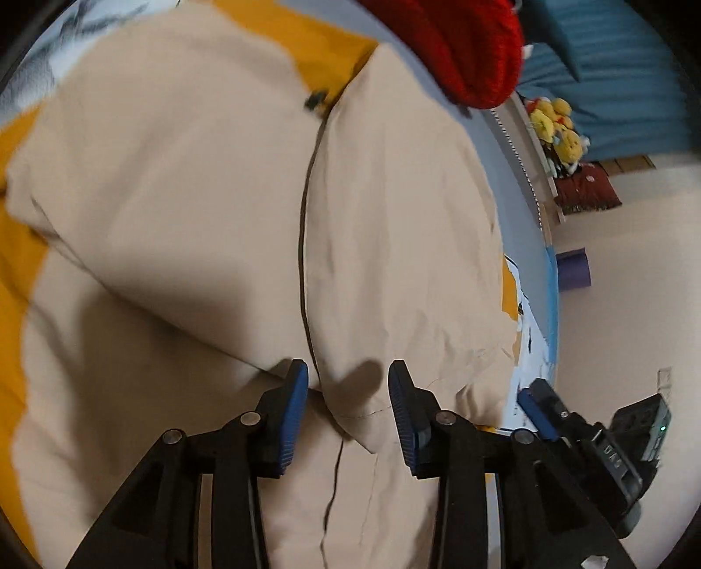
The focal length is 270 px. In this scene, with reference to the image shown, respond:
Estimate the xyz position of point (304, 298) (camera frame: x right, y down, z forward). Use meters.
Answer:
(-0.023, 0.001, 0.141)

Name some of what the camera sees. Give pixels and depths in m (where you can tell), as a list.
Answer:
- red knit (465,48)
- bed (522,228): 0.639 m
- beige garment (184,184): 0.098 m

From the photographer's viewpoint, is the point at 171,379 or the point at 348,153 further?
the point at 348,153

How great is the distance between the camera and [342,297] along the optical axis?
0.138m

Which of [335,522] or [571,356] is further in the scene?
[571,356]

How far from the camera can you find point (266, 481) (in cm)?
11.4

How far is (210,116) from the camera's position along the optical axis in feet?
0.329

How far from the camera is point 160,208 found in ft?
0.298

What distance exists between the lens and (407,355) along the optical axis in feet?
0.540

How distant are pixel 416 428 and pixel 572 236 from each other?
1.547 m

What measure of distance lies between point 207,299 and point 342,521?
169 mm

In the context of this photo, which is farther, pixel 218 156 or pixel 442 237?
pixel 442 237

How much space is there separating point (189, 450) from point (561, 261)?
1516 millimetres

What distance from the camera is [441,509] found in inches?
1.76

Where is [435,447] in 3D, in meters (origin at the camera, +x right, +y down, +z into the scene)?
(0.026, 0.044, 0.068)

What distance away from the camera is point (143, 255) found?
8.7 cm

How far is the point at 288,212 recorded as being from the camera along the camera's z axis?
136 mm

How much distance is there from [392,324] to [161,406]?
0.129 metres
